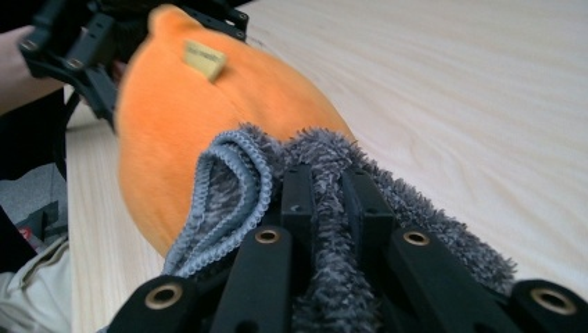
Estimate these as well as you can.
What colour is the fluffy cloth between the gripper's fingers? Grey
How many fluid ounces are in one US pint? 16 fluid ounces
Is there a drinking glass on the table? No, there isn't.
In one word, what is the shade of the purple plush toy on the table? Orange
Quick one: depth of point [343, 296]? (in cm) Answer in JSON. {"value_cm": 6.8}
